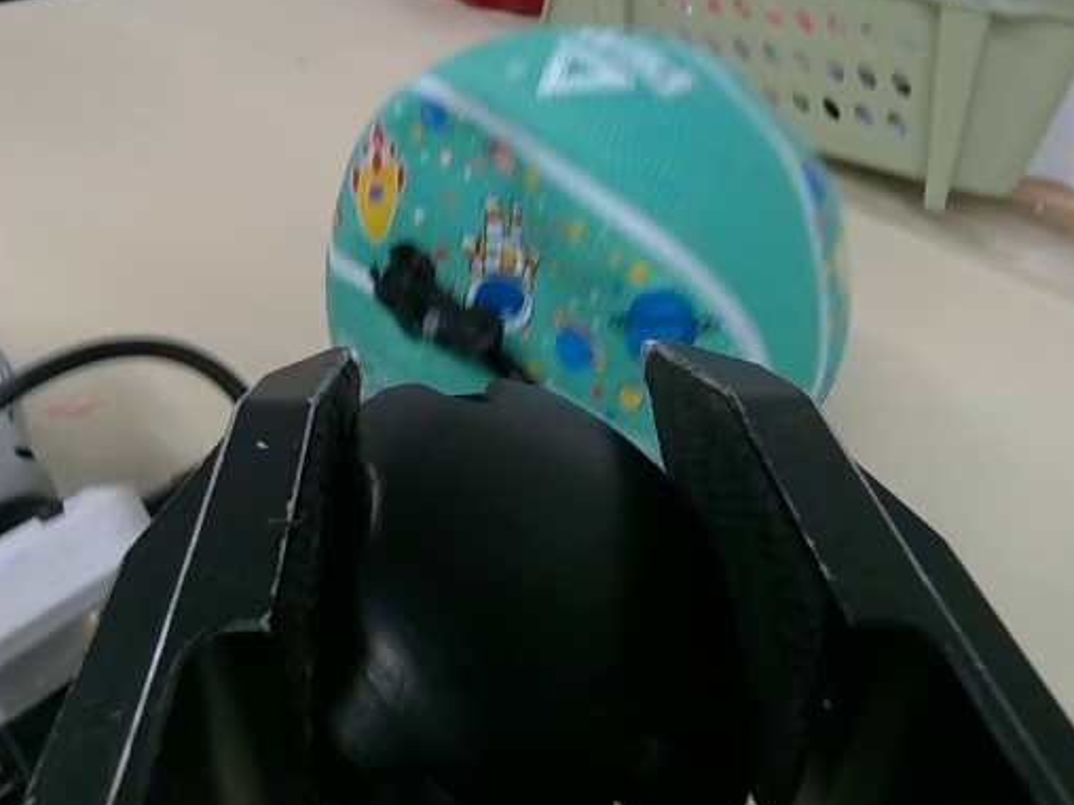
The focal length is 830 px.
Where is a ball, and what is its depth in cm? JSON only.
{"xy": [597, 184], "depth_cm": 20.8}
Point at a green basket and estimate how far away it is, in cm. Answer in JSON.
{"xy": [931, 89], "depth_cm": 43.1}
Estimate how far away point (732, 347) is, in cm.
21.1
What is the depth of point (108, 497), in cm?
17.9
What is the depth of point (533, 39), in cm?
25.2
